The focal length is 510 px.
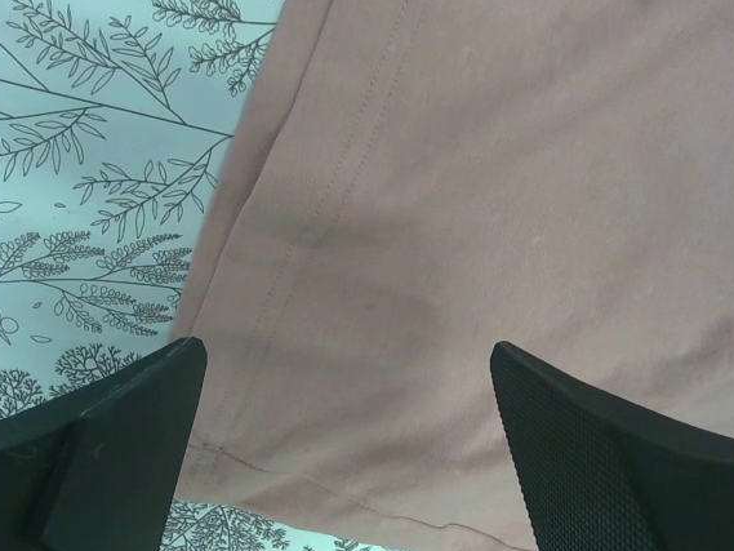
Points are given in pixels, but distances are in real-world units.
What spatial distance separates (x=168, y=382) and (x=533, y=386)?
86mm

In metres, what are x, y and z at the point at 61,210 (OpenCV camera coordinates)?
(-0.097, -0.020, 0.156)

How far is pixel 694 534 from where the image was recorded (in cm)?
6.2

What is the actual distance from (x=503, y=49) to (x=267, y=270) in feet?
0.34

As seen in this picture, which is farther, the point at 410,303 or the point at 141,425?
the point at 410,303

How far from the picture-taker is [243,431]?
0.18m

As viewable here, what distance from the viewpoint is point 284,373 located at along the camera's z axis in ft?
0.58

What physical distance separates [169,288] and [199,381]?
0.04 m

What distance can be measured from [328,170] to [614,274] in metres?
0.11

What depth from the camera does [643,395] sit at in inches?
7.87

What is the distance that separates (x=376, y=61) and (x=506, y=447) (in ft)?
0.49

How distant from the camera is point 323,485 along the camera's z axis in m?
0.19

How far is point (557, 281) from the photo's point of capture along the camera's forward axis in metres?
0.18

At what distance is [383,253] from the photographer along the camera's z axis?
6.79 inches

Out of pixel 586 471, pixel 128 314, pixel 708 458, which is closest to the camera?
pixel 708 458

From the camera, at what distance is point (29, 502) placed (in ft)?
0.22

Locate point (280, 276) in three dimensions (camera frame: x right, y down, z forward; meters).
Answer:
(-0.029, 0.000, 0.169)

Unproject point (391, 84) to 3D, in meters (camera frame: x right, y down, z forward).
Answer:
(0.007, -0.059, 0.159)

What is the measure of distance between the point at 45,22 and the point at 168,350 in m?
0.10

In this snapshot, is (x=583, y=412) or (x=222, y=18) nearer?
(x=583, y=412)

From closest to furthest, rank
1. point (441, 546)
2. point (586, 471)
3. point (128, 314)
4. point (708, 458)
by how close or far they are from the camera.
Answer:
point (708, 458) → point (586, 471) → point (128, 314) → point (441, 546)

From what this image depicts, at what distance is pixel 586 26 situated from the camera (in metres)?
0.16

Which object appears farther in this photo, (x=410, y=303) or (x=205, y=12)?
(x=410, y=303)
